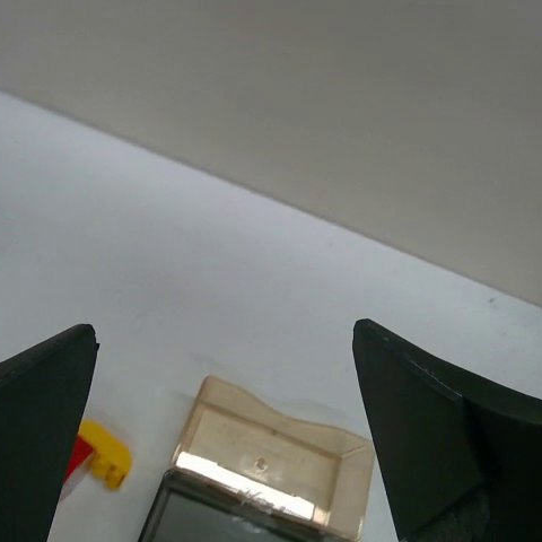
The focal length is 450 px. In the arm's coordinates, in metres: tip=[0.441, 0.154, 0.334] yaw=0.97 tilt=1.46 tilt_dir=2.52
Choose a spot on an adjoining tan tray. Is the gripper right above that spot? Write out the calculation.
Adjoining tan tray: at (306, 471)
Where the gripper would land: (171, 480)
Gap right in the picture ≈ 0.126 m
Gap up in the picture ≈ 0.011 m
Picture right, in the arm's axes = (cos(yaw), sin(yaw)) = (cos(0.97), sin(0.97)) = (0.565, 0.825)
Picture up, in the arm's axes = (-sin(yaw), cos(yaw)) = (-0.825, 0.565)
Move = gap right × picture right + gap up × picture up = 0.126 × (0.565, 0.825) + 0.011 × (-0.825, 0.565) = (0.062, 0.110) m
Goal = tip + move = (0.441, 0.154) + (0.062, 0.110) = (0.503, 0.264) m
Distance to move = √(0.062² + 0.110²) = 0.126 m
Lined up (within 0.02 m)? 0.126 ≥ 0.02, so no
